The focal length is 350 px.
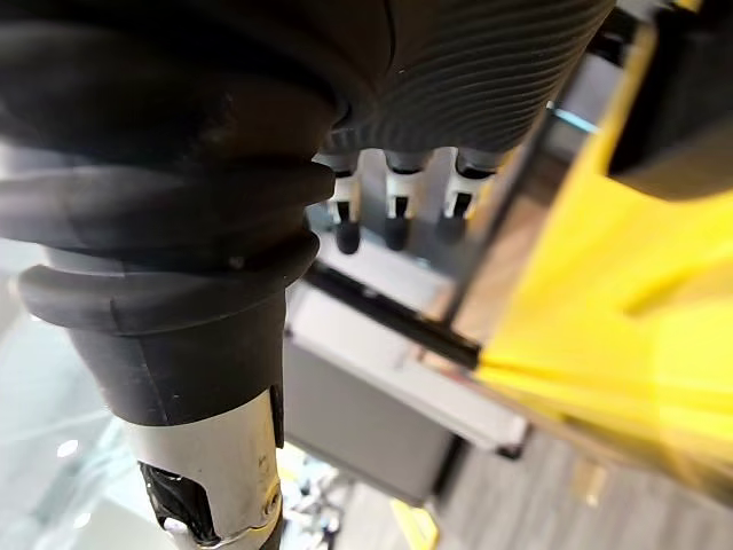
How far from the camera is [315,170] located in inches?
2.46

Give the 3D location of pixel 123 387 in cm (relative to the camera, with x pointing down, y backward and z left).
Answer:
(1.7, -6.1, 4.1)

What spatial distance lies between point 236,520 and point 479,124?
111mm

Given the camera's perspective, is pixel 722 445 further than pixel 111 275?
Yes

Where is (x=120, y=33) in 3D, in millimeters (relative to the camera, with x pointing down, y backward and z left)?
(-27, -36, 25)

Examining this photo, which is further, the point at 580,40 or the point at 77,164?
the point at 580,40

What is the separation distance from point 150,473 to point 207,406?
0.074ft

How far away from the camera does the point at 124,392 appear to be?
0.062m

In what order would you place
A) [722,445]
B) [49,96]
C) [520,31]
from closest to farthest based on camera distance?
1. [49,96]
2. [520,31]
3. [722,445]

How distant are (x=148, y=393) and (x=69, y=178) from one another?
0.123ft

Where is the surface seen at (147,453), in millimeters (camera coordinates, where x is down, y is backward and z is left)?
(33, -69, 42)

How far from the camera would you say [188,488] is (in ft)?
0.244

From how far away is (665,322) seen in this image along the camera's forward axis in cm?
16.6

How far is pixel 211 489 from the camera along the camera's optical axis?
0.250 feet

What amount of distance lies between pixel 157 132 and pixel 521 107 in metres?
0.074

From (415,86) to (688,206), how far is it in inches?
8.01

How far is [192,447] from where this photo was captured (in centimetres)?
7.0

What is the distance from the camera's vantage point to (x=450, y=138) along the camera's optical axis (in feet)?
0.286

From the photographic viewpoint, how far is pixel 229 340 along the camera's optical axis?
62 mm

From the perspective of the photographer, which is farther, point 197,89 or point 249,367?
point 249,367

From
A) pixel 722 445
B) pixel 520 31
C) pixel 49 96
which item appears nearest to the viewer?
pixel 49 96

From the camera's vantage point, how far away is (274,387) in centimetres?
7.5

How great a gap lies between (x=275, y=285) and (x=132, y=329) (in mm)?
22
